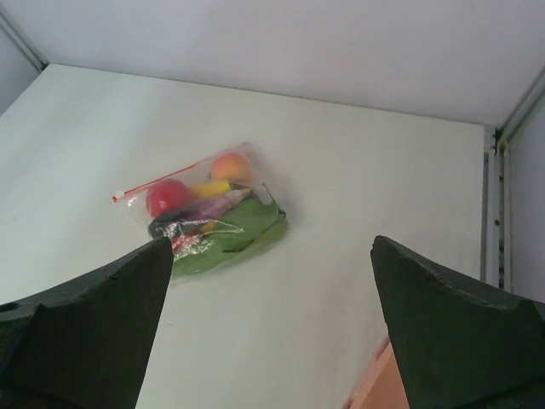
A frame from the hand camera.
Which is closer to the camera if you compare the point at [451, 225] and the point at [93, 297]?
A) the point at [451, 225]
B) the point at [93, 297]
B) the point at [93, 297]
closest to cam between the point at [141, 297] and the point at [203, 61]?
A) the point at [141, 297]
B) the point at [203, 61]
A) the point at [141, 297]
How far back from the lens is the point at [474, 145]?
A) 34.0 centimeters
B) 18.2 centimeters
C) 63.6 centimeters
C) 63.6 centimeters
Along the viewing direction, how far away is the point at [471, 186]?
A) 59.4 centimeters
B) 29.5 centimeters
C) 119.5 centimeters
A) 59.4 centimeters
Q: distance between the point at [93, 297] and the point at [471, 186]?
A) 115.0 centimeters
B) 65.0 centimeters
B) 65.0 centimeters
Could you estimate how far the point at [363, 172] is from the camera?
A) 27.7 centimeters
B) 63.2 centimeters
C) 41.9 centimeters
B) 63.2 centimeters
